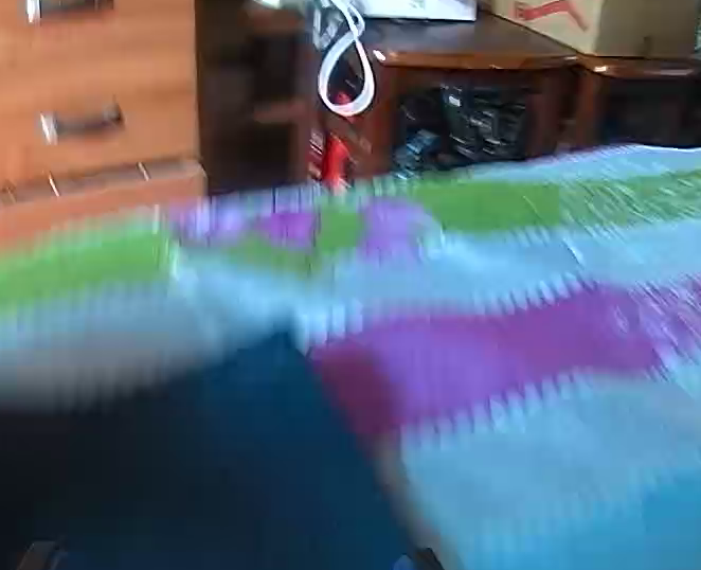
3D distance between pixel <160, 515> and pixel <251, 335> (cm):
10.3
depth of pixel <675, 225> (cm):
45.4
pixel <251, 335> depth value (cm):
30.0
